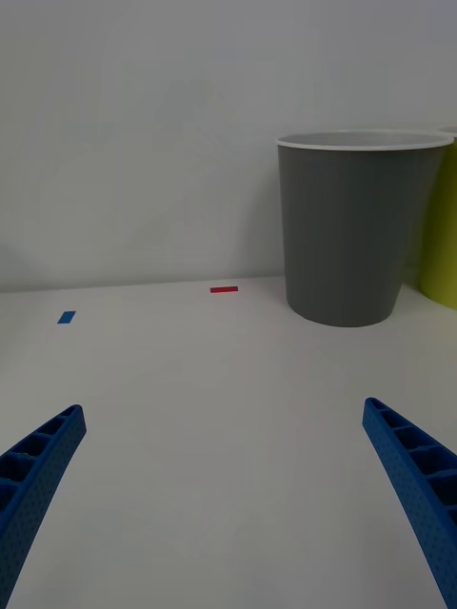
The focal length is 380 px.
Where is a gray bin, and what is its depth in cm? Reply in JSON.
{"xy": [356, 234], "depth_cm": 43.5}
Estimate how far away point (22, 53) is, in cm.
49.7
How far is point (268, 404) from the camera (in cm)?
38.3
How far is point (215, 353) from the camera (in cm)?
46.6
